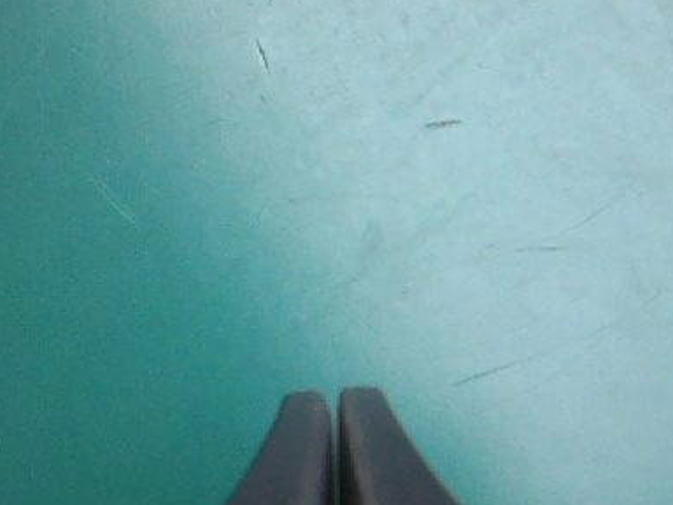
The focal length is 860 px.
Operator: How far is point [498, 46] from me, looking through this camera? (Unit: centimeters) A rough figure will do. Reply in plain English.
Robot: Close to 22 centimeters.
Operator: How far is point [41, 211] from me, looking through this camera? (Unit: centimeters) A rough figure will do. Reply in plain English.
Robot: Close to 22 centimeters.
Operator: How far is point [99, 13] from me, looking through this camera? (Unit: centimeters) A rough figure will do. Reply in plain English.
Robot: Close to 23 centimeters.
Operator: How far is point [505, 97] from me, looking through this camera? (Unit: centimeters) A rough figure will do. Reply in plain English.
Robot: Close to 21 centimeters.
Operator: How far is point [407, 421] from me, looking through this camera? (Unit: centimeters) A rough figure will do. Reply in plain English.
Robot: Close to 20 centimeters.
